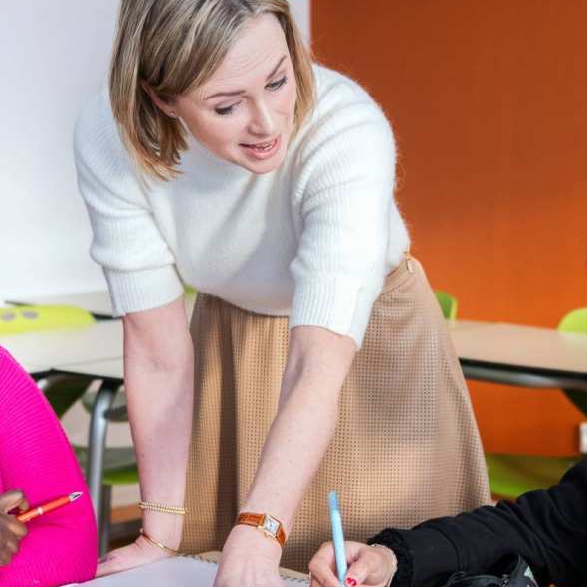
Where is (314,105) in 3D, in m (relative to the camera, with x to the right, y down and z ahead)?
(0.03, -0.22, 1.75)

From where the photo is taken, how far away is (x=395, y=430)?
1.96m

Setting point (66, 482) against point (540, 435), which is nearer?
point (66, 482)

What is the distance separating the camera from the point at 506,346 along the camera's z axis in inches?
151

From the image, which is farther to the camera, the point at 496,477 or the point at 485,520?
the point at 496,477

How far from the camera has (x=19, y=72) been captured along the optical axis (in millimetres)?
4744

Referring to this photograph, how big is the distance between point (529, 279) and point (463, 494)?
9.97 feet

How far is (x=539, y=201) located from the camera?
4.94m

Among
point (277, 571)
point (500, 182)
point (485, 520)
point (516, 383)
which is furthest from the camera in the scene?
point (500, 182)

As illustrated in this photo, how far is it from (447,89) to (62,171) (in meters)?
1.39

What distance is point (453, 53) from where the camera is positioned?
203 inches

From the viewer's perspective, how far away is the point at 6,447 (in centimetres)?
195

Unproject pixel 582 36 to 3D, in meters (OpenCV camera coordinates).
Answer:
(0.94, -0.84, 4.80)

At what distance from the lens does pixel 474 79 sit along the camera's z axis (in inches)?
201

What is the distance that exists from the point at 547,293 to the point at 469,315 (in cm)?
38

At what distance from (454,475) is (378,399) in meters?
0.16

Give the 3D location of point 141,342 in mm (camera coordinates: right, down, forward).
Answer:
(-205, 66, 1965)

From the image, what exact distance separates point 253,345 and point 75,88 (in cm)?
307

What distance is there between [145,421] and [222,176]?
0.37 m

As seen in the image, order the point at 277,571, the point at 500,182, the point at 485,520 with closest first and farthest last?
the point at 277,571 → the point at 485,520 → the point at 500,182

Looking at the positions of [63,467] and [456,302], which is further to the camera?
[456,302]

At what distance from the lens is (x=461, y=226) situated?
5.21 metres

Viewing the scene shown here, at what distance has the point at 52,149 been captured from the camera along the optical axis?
16.0ft
